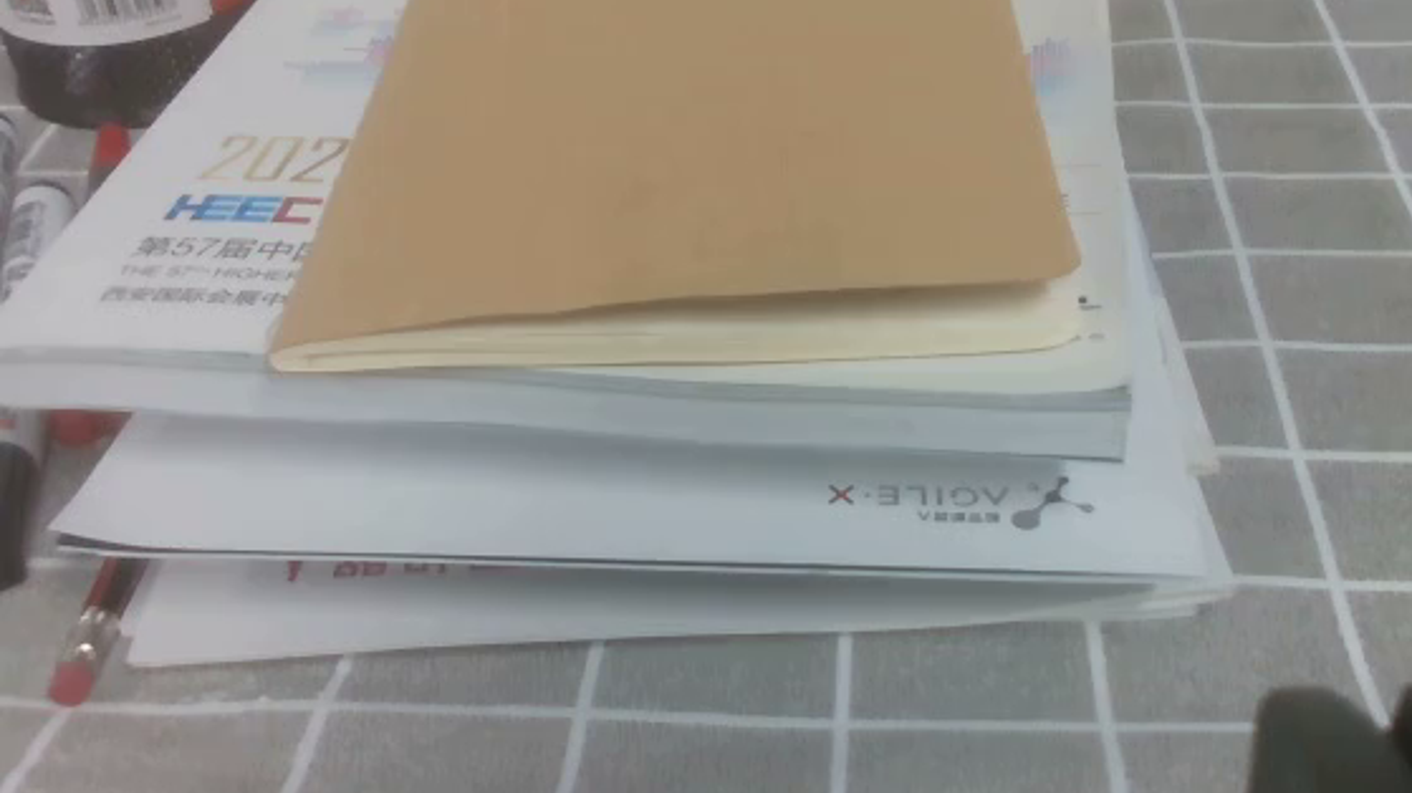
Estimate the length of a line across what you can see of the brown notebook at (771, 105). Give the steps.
True size ≈ 13.6 cm
Edge pixels: (359, 134), (1029, 87)
Size in pixels = √((1029 − 359)² + (134 − 87)²) = 672 px
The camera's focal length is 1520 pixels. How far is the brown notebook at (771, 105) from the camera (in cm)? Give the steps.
Distance from the camera = focal length × true size ÷ size in pixels = 1520 × 13.6 ÷ 672 = 30.8 cm
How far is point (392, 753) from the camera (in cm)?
27.8
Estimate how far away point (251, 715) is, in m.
0.286
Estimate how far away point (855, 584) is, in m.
0.302
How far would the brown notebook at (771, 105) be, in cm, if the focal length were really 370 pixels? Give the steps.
Distance from the camera = focal length × true size ÷ size in pixels = 370 × 13.6 ÷ 672 = 7.5 cm
